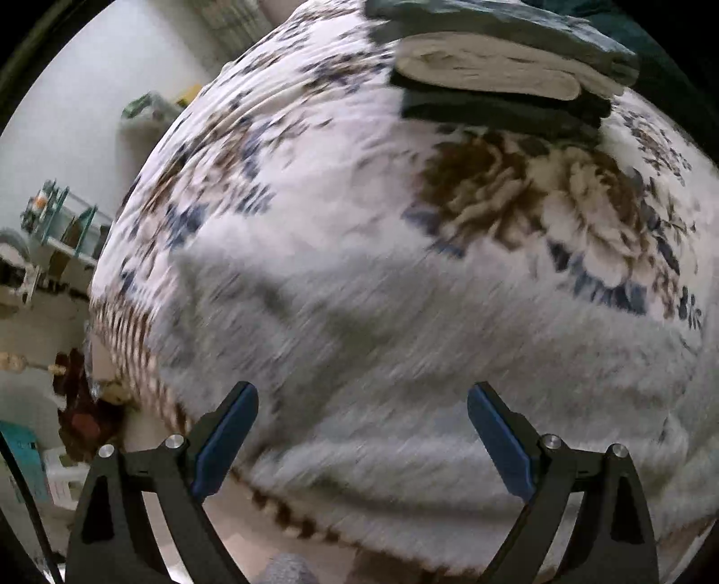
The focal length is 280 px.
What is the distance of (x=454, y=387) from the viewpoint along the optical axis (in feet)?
0.62

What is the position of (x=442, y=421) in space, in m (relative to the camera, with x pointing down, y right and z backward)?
(0.086, 0.063, -0.187)

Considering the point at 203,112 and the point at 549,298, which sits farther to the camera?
the point at 203,112

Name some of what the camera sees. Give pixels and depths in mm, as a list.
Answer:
- floral blanket (314, 157): 328 mm
- fluffy grey pants (404, 359): 197 mm

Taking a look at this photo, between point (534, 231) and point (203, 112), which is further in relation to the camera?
point (203, 112)

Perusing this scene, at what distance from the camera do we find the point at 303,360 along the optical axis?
0.20 metres

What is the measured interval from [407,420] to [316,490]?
0.10m

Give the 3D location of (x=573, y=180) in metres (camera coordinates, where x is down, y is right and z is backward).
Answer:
(-0.151, 0.258, -0.229)

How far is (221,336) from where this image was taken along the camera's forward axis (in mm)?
213

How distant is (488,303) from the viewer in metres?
0.18

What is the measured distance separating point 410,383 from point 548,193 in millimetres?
256

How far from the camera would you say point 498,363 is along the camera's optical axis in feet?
0.58

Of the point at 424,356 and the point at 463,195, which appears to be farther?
the point at 463,195

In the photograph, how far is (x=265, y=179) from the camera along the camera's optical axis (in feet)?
1.13

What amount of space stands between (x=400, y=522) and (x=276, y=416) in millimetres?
142

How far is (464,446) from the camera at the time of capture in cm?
17.7

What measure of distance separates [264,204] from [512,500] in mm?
414

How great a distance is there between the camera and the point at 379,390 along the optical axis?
20.2 cm
